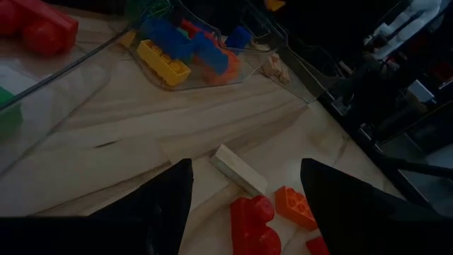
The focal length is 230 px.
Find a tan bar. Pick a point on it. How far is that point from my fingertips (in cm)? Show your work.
Where the fingertips would meet: pixel (249, 170), depth ≈ 11.0 cm
Tan bar: pixel (238, 170), depth ≈ 27.9 cm
Ahead = object depth - fingertip depth = 27.9 - 11.0 = 16.9 cm
Right of the fingertips ≈ 0.2 cm
Down from the fingertips ≈ 3.0 cm
Total distance = √(ahead² + right² + down²) = √(16.9² + 0.2² + 3.0²) = 17.2 cm
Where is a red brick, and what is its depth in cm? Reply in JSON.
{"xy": [252, 223], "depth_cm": 22.8}
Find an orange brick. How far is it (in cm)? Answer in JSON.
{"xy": [296, 207], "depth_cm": 29.4}
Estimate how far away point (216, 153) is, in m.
0.276
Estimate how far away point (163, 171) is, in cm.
23.4
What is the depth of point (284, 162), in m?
0.381
